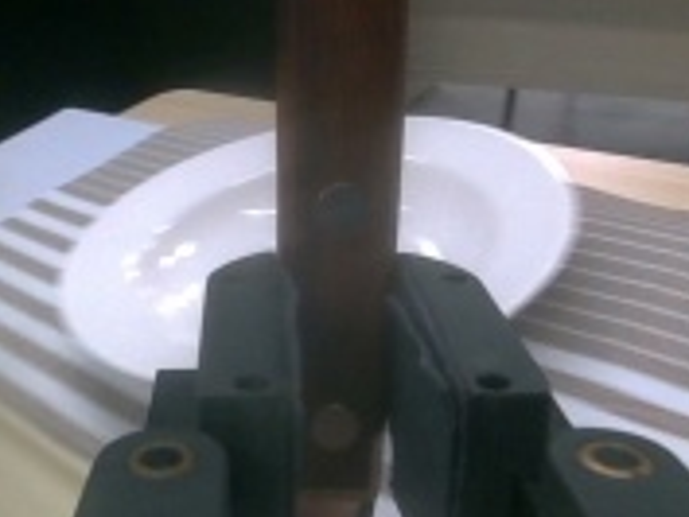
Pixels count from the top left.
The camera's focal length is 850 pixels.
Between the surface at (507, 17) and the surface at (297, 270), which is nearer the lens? surface at (297, 270)
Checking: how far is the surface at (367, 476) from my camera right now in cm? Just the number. 9.1
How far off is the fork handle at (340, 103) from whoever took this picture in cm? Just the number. 8.0
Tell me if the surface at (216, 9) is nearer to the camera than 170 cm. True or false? true
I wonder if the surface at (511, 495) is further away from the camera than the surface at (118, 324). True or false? false
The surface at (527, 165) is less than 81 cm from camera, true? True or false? true
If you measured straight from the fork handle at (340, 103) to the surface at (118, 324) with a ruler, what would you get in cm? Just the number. 26.1
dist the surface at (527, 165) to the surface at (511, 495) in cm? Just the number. 30.5
